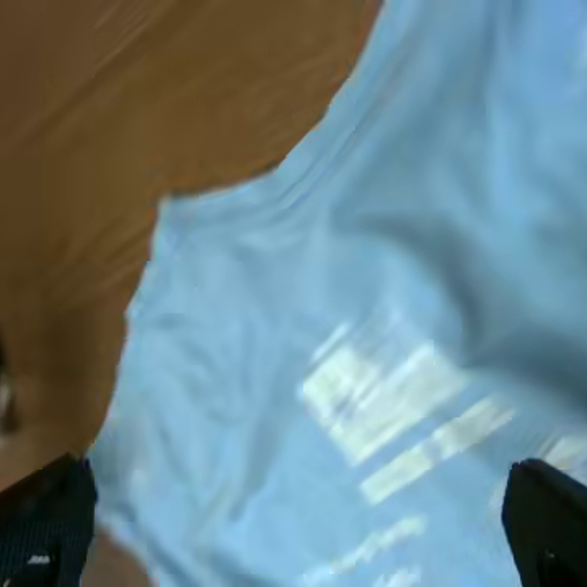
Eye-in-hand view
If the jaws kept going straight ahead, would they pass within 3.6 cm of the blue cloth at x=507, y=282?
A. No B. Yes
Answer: A
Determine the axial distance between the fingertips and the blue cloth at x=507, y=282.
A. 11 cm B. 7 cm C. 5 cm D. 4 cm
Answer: A
